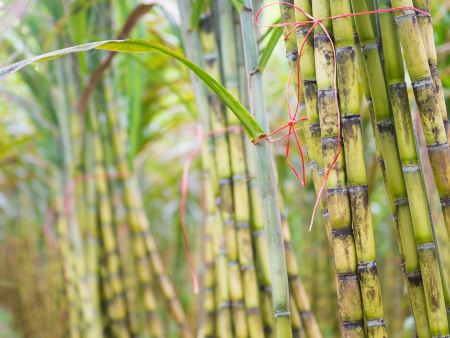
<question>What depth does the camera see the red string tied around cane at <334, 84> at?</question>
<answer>76.6 centimetres</answer>
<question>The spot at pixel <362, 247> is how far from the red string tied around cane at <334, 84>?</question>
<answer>22.0 centimetres</answer>
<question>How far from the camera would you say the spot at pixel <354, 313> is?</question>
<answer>75.2 centimetres</answer>
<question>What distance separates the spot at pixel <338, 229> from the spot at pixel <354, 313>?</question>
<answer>11.1 centimetres</answer>
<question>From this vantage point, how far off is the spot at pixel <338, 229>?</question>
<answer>76.2 centimetres</answer>
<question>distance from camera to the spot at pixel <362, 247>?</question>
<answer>75.7 centimetres</answer>
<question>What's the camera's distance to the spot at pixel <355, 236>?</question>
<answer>76.1 centimetres</answer>
